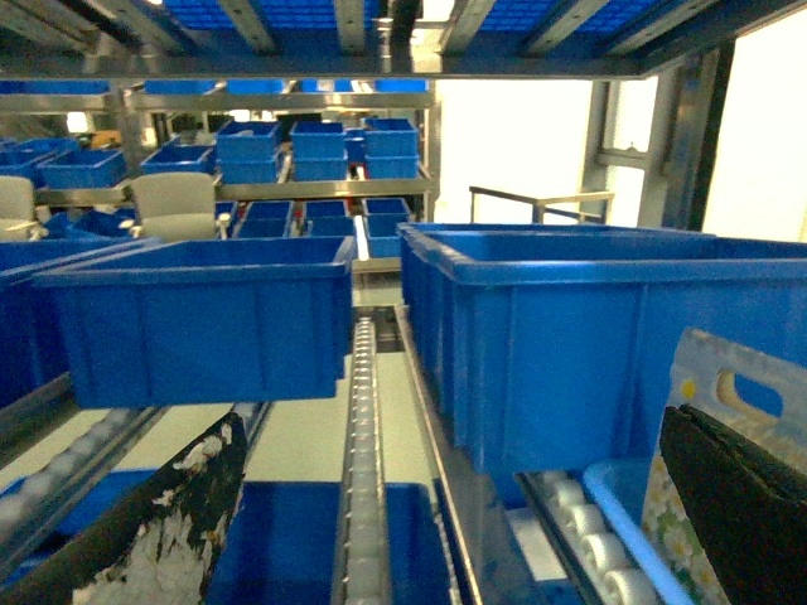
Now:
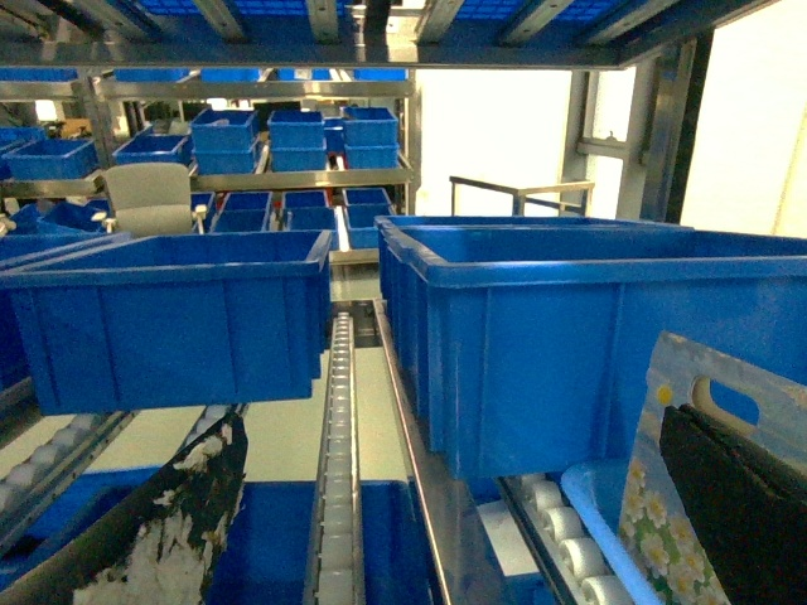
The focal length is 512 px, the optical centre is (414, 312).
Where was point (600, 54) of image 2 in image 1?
[622, 64]
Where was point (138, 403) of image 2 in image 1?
[168, 400]
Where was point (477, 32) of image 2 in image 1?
[500, 43]
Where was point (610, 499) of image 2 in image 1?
[633, 494]
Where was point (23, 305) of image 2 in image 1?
[65, 303]
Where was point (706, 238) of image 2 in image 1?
[729, 244]
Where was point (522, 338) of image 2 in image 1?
[546, 336]
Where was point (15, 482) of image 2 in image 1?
[55, 470]
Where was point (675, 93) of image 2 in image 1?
[697, 103]
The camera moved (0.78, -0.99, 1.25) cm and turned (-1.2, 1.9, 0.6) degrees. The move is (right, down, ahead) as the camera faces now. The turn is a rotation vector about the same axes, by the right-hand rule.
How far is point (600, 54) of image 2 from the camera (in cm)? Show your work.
In image 1: (622, 64)
Lens distortion: small
With the camera's turn undone = (622, 64) rotated by (1.2, -1.9, -0.6) degrees = (602, 52)
Shift in x = 602 - 600 = 2 px, too small to triangulate
Depth by eye ≈ 89.0 cm
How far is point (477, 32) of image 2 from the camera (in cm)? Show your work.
In image 1: (500, 43)
Lens distortion: small
With the camera's turn undone = (500, 43) rotated by (1.2, -1.9, -0.6) degrees = (481, 30)
Shift in x = 481 - 477 = 4 px, too small to triangulate
Depth by eye ≈ 85.7 cm
